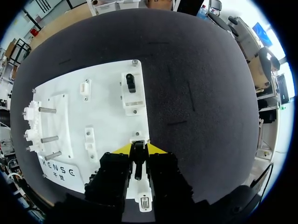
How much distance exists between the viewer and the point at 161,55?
16.5 cm

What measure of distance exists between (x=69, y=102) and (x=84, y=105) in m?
0.036

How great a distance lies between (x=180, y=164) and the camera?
14.8 cm

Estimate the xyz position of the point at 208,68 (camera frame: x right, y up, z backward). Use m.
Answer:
(0.142, 0.089, -0.169)

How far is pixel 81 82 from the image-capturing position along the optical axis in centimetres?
14.4

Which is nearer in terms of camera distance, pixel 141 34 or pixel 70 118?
pixel 70 118

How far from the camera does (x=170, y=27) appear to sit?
0.175m

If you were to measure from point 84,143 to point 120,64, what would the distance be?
144 mm

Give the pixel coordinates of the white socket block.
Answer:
[142,196]

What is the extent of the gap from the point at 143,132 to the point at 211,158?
163 mm

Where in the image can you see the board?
(107, 110)

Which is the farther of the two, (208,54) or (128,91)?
(208,54)

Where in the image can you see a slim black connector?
(138,162)

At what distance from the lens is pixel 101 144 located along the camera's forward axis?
0.449ft

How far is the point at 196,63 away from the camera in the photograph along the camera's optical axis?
0.168 metres

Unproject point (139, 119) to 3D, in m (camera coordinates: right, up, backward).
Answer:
(-0.005, -0.015, -0.143)

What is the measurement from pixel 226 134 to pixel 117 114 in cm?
23.1

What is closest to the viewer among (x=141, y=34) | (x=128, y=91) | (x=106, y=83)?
(x=128, y=91)

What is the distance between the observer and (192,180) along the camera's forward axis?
0.477ft

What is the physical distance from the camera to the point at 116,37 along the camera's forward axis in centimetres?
16.4
